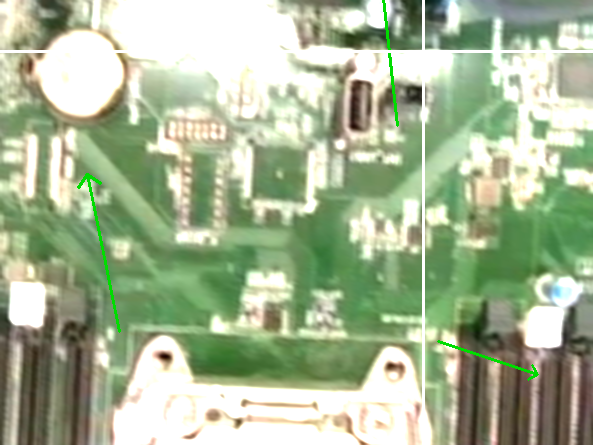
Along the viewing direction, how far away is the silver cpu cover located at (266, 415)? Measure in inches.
6.9 inches.
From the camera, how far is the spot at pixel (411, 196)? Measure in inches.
7.5 inches.
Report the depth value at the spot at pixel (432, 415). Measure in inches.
7.3 inches.
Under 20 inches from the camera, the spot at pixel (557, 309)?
Yes.
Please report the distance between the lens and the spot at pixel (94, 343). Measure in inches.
6.9 inches.
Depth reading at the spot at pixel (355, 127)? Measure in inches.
7.0 inches.
